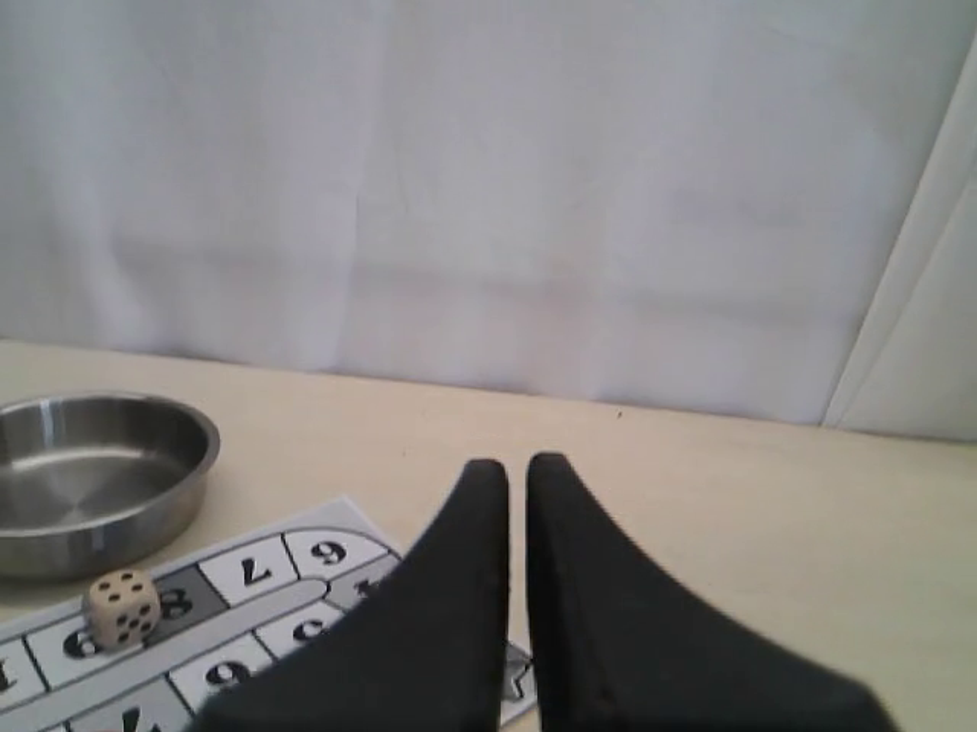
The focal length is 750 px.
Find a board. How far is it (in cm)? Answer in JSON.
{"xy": [252, 569], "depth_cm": 45.5}
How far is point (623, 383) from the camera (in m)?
0.73
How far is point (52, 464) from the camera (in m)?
0.54
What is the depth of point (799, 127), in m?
0.64
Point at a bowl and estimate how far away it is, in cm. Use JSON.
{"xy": [92, 540], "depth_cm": 41.8}
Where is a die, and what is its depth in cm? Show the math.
Pixel: (124, 609)
Edges: (111, 572), (133, 644)
Size in the image = √((133 - 111)² + (644 - 572)²) = 75 px
Actual size ≈ 3.8 cm
Distance from the camera = focal length · actual size / size in the image = 750 · 3.8 / 75 = 38.0 cm
